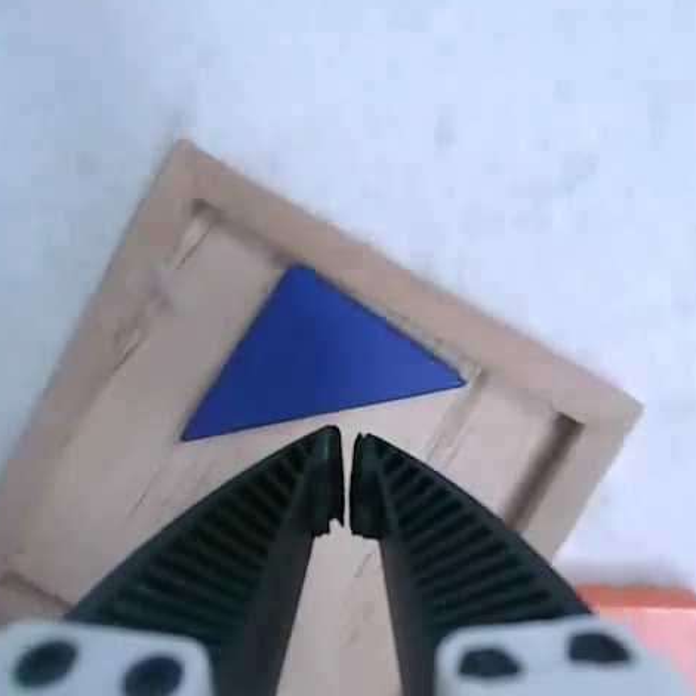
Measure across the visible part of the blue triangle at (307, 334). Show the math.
True size ≈ 3.5 cm
Opposite edges: (294, 265), (323, 413)
Size in the image = √((323 - 294)² + (413 - 265)²) = 151 px
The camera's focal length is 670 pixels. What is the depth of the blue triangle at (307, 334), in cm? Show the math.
Distance from the camera = focal length × true size / size in the image = 670 × 3.5 / 151 = 15.5 cm
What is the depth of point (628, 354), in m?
0.155
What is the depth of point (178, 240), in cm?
15.2
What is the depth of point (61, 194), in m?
0.154
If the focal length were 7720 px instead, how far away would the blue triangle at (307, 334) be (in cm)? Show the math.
Distance from the camera = focal length × true size / size in the image = 7720 × 3.5 / 151 = 178.9 cm
